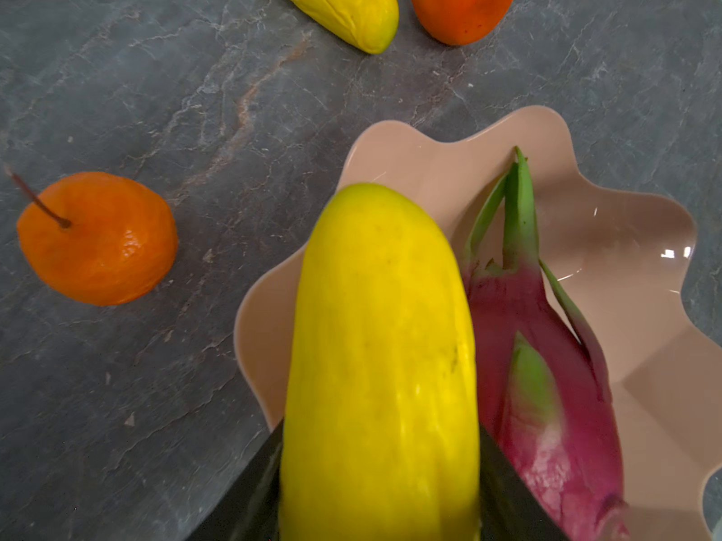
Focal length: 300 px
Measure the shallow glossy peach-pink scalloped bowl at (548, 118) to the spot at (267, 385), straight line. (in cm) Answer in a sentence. The vector from the shallow glossy peach-pink scalloped bowl at (548, 118) to the spot at (267, 385) has a length of 18.8 cm.
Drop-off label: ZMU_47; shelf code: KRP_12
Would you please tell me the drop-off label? ZMU_47
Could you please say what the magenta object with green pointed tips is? A dragon fruit
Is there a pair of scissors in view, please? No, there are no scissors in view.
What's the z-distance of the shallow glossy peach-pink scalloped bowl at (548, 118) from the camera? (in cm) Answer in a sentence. The depth of the shallow glossy peach-pink scalloped bowl at (548, 118) is 15.9 cm.
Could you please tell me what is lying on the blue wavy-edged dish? The wavy-edged dish is pink, not blue; a dragon fruit is in it.
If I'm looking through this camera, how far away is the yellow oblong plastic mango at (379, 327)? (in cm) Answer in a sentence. The distance between the lens and the yellow oblong plastic mango at (379, 327) is 6.6 cm.
